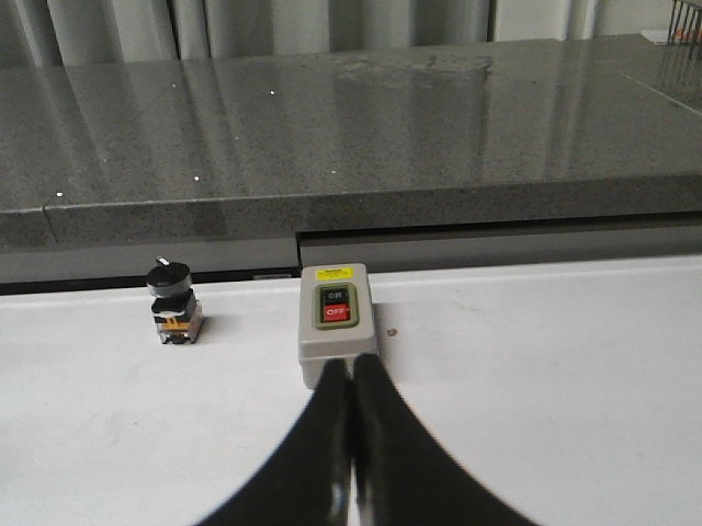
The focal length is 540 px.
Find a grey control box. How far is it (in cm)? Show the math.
Pixel: (337, 328)
Opposite edges: (299, 329), (374, 320)
Apparent size = sqrt((374 - 299)^2 + (329 - 320)^2) = 76 px
Actual size: about 5.6 cm
Depth = focal length * actual size / apparent size = 540 * 5.6 / 76 = 39.8 cm
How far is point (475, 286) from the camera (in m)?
0.517
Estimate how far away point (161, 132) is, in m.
0.659
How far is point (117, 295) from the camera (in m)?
0.532
